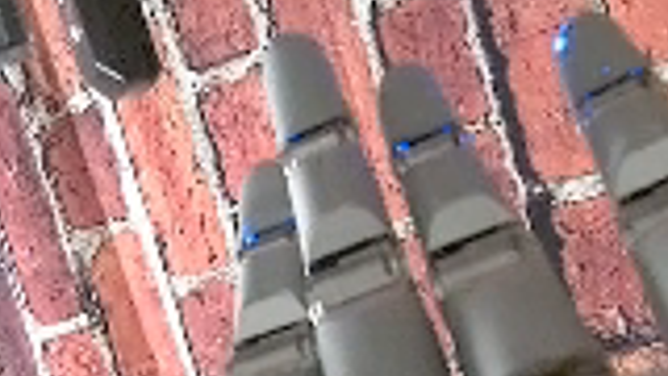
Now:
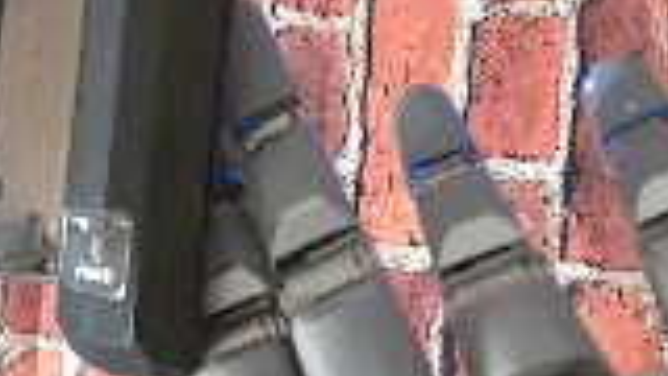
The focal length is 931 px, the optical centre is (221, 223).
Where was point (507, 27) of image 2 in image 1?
out of view
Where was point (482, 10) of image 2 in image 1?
out of view
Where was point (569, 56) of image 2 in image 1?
out of view
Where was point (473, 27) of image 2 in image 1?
out of view
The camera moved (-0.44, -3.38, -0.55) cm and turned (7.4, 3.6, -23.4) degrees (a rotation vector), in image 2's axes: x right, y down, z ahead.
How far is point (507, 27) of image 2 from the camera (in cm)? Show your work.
Match in image 1: out of view, so can't triangulate
Depth ≈ 58.9 cm
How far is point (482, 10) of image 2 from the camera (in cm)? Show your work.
Match in image 1: out of view, so can't triangulate
Depth ≈ 59.7 cm
